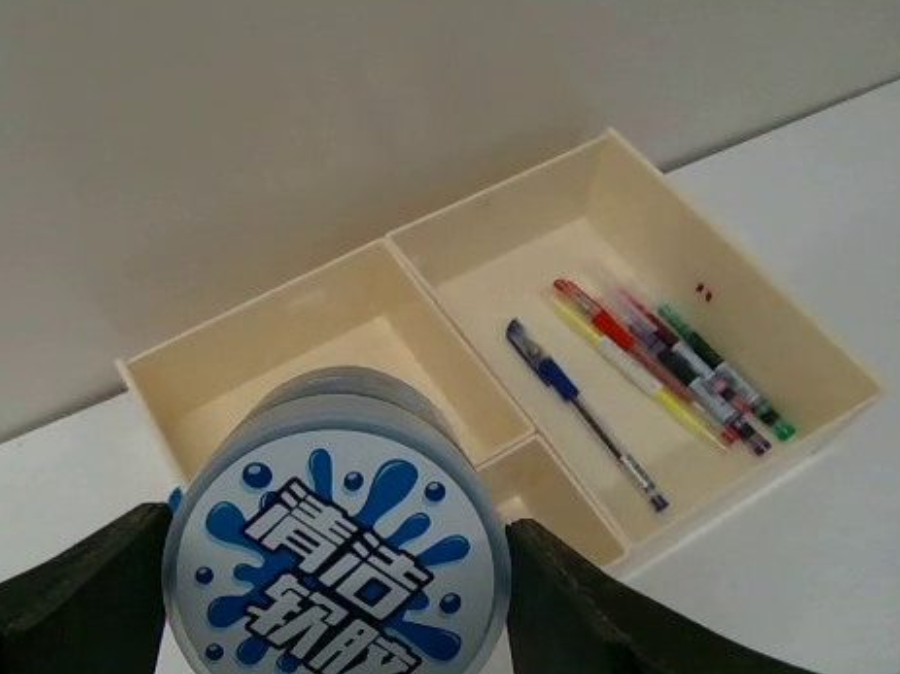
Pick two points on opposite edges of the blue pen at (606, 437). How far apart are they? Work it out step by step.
True size ≈ 14.6 cm
Opposite edges: (508, 325), (667, 506)
Size in pixels = √((667 - 508)² + (506 - 325)²) = 241 px
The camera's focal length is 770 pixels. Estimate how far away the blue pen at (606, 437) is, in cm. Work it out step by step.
Depth = focal length · true size / size in pixels = 770 · 14.6 / 241 = 46.6 cm
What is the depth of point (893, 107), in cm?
58.0
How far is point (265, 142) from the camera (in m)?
0.37
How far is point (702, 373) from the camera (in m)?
0.46
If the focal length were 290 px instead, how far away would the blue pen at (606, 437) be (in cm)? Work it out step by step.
Depth = focal length · true size / size in pixels = 290 · 14.6 / 241 = 17.6 cm
